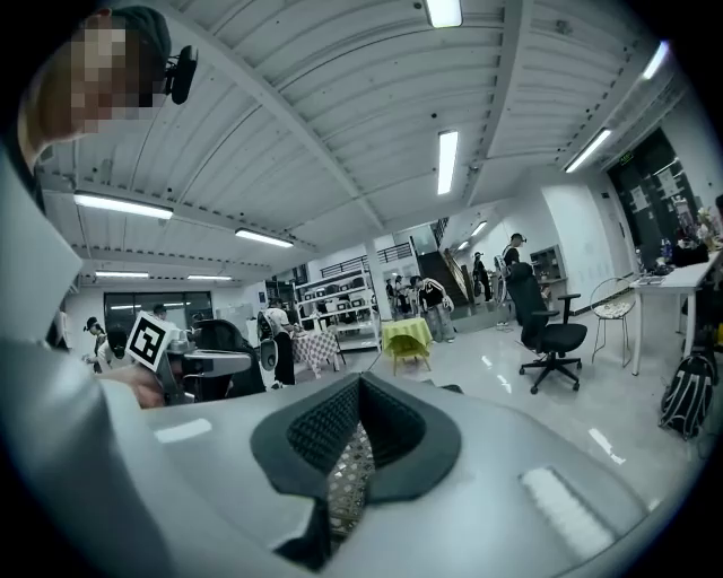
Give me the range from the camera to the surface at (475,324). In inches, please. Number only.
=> 132.5
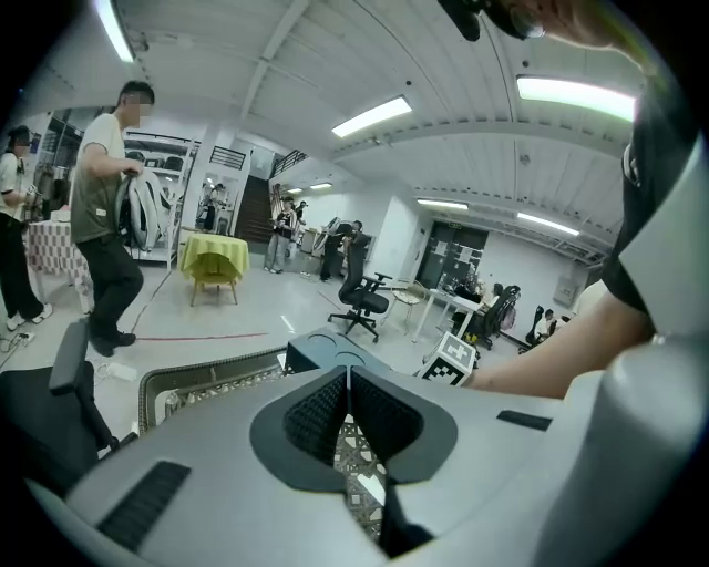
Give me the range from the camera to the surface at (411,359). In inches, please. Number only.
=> 70.0
